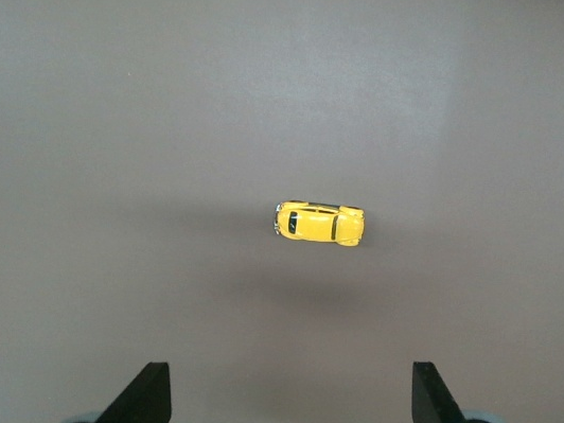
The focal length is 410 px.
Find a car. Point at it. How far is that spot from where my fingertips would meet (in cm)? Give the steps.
Where the fingertips would meet: at (292, 370), depth ≈ 16.4 cm
Car: at (299, 218), depth ≈ 48.4 cm
Ahead = object depth - fingertip depth = 48.4 - 16.4 = 32.0 cm
Right of the fingertips ≈ -1.2 cm
Down from the fingertips ≈ -5.8 cm
Distance = √(ahead² + right² + down²) = √(32.0² + (-1.2)² + (-5.8)²) = 32.5 cm
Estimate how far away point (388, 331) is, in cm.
54.2
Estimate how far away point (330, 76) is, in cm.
49.0
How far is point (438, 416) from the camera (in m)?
0.12
